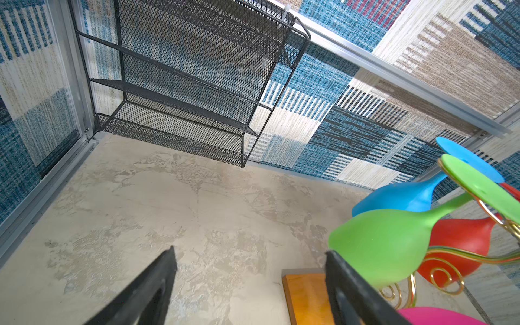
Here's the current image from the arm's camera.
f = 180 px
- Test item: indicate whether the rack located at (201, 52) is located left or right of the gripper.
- It's left for the rack located at (201, 52).
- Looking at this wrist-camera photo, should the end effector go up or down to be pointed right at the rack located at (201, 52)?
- Up, in the camera frame.
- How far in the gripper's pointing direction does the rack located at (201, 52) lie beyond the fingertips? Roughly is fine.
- Approx. 0.42 m.
